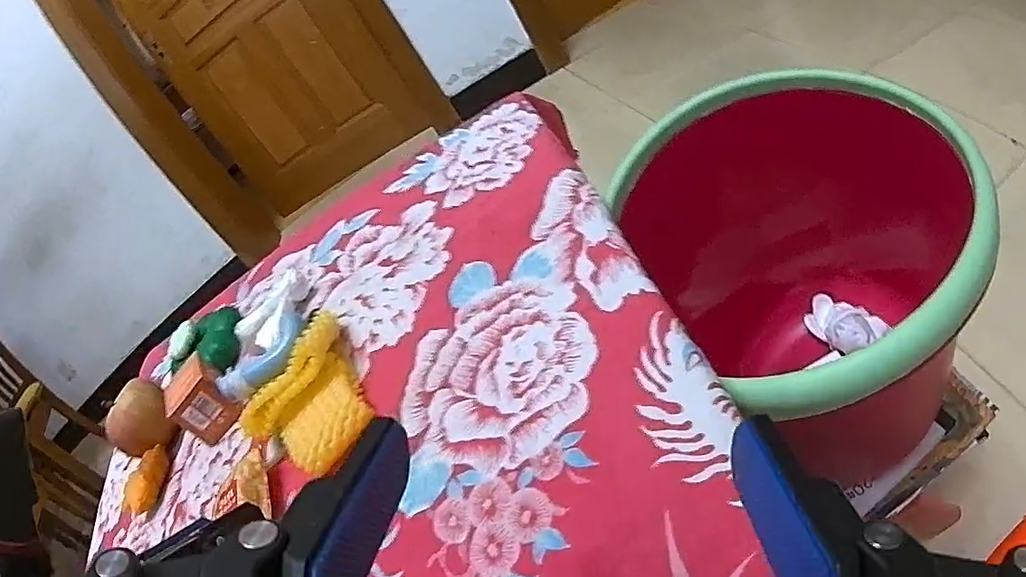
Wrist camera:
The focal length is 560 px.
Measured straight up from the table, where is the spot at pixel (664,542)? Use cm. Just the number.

0.0

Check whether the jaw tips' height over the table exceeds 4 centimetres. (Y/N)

Y

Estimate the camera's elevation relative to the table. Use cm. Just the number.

19.4

